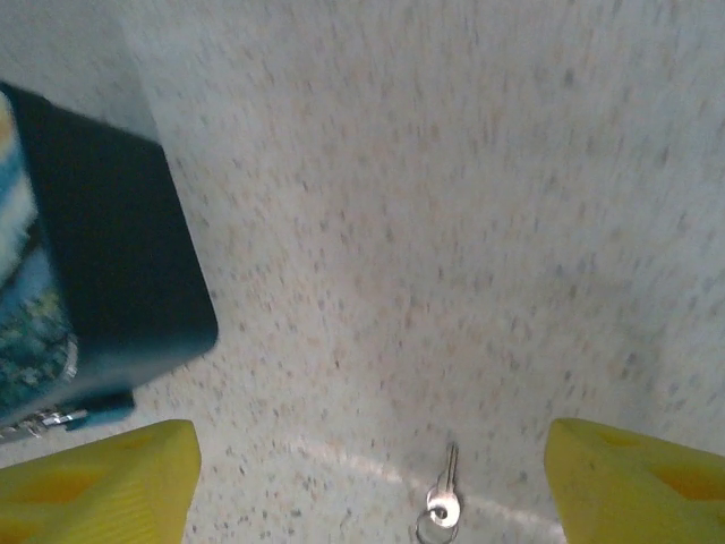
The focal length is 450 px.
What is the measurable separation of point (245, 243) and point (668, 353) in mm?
178

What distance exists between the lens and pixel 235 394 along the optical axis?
0.216m

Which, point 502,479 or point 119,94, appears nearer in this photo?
point 502,479

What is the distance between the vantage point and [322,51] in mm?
201

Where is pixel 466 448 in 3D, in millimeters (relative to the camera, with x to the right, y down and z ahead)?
(39, 66, 169)

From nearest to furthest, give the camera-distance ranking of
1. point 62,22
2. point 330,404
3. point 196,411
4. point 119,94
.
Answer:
point 330,404 → point 196,411 → point 119,94 → point 62,22

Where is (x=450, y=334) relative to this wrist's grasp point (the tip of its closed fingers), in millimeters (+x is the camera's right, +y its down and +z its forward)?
(32, -12, 80)

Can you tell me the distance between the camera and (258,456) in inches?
8.25

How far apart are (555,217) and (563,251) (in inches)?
0.49

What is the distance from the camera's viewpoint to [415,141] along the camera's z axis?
181 mm

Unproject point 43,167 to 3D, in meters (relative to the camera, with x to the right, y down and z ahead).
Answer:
(-0.126, -0.043, 0.172)

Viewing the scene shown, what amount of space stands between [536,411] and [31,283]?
19.2 centimetres

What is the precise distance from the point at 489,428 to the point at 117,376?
0.152m

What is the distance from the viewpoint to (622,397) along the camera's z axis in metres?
0.148

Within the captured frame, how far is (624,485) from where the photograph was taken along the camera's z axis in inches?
2.62

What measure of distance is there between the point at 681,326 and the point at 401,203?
0.107 metres

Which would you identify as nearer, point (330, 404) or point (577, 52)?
point (577, 52)

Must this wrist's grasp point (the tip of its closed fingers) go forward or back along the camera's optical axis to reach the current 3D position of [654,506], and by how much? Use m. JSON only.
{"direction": "back", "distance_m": 0.033}

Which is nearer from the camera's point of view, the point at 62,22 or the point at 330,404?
the point at 330,404

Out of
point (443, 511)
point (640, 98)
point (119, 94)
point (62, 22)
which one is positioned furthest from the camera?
point (62, 22)

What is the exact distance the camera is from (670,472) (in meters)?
0.071

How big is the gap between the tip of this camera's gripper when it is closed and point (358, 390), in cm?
9.7

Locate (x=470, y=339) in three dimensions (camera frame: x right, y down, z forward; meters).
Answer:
(0.041, 0.024, 0.170)

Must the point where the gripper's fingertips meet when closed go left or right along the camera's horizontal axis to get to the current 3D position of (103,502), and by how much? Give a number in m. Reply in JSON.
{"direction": "left", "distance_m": 0.039}

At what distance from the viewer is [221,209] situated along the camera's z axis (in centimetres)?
22.3

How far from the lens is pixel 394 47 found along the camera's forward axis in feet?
0.611

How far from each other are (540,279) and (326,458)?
4.63 inches
